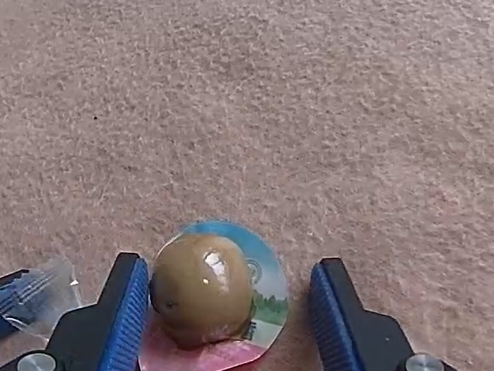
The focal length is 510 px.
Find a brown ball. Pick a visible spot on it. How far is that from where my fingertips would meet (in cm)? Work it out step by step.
Where the fingertips would meet: pixel (226, 281), depth: about 12.9 cm
Brown ball: pixel (199, 273), depth: about 11.7 cm
Ahead = object depth - fingertip depth = 11.7 - 12.9 = -1.2 cm
Right of the fingertips: about -0.6 cm
Down from the fingertips: about -0.5 cm
Total distance = sqrt(ahead^2 + right^2 + down^2) = sqrt((-1.2)^2 + (-0.6)^2 + (-0.5)^2) = 1.4 cm
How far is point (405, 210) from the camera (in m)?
0.12
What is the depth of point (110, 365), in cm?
8.1
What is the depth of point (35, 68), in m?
0.20
